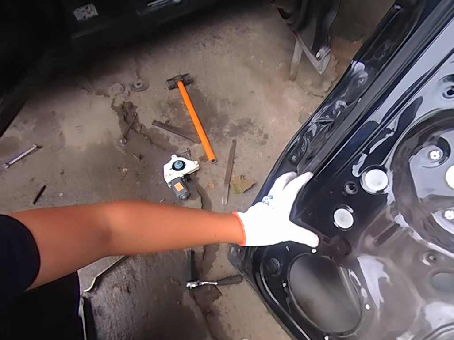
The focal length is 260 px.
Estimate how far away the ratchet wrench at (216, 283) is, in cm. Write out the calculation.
Edge pixels: (186, 285), (242, 278)
Actual size parallel to the image plane: about 15.5 cm
Size in pixels = sqrt((242 - 186)^2 + (285 - 278)^2) = 56 px
Distance from the camera = focal length * actual size / size in pixels = 260 * 15.5 / 56 = 72.0 cm
